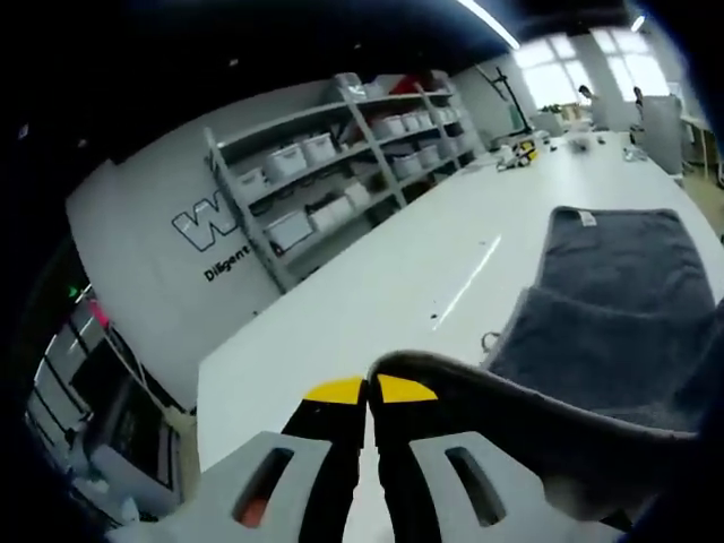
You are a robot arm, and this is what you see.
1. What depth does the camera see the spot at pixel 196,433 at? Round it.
136 cm.
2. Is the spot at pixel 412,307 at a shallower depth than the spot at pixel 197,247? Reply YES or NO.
YES.
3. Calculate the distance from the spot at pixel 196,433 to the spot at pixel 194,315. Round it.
115 cm.
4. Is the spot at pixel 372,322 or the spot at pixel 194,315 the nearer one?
The spot at pixel 372,322.
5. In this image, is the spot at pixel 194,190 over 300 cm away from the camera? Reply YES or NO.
NO.
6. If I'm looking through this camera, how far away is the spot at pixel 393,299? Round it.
46 cm.
